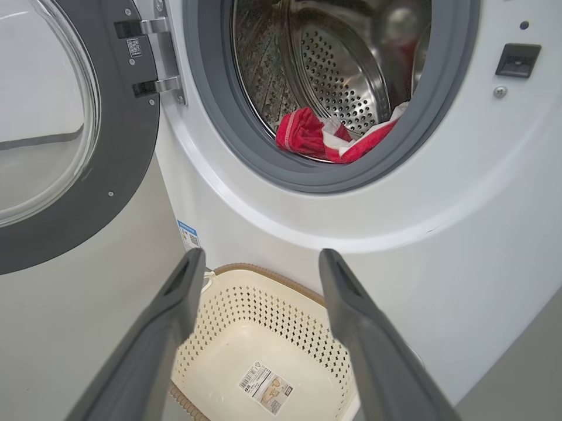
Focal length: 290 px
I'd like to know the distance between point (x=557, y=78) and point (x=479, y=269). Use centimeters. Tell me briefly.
The distance from point (x=557, y=78) to point (x=479, y=269) is 16.8 cm.
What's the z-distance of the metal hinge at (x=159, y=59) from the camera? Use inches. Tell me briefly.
Relative to the camera, the metal hinge at (x=159, y=59) sits at a depth of 16.5 in.
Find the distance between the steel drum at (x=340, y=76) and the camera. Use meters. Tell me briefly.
Measured from the camera, the steel drum at (x=340, y=76) is 0.681 m away.
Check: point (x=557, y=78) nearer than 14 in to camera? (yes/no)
yes
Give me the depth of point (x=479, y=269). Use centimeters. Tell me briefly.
Along the camera's viewing axis, point (x=479, y=269) is 29.0 cm out.
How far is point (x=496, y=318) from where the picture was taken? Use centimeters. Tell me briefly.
Looking through the camera, point (x=496, y=318) is about 30.2 cm away.
